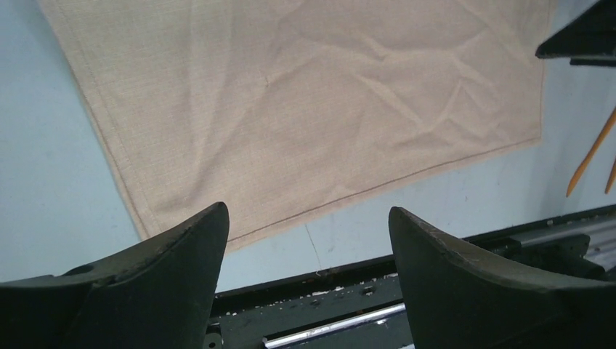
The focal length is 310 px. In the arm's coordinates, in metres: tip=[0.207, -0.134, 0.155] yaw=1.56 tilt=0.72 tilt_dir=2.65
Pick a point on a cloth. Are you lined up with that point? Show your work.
Cloth: at (279, 107)
Where the gripper would land if lowered straight down: (246, 157)
Error right in the image ≈ 0.032 m
Error up in the image ≈ 0.044 m
Image right, in the arm's axes = (cos(yaw), sin(yaw)) = (cos(1.56), sin(1.56)) = (0.011, 1.000)
Image up, in the arm's axes = (-sin(yaw), cos(yaw)) = (-1.000, 0.011)
Move = error right × image right + error up × image up = 0.032 × (0.011, 1.000) + 0.044 × (-1.000, 0.011) = (-0.044, 0.032) m
Goal = tip + move = (0.207, -0.134) + (-0.044, 0.032) = (0.163, -0.102) m
Distance to move = √((-0.044)² + 0.032²) = 0.054 m
Lined up (within 0.02 m)? 0.054 ≥ 0.02, so no
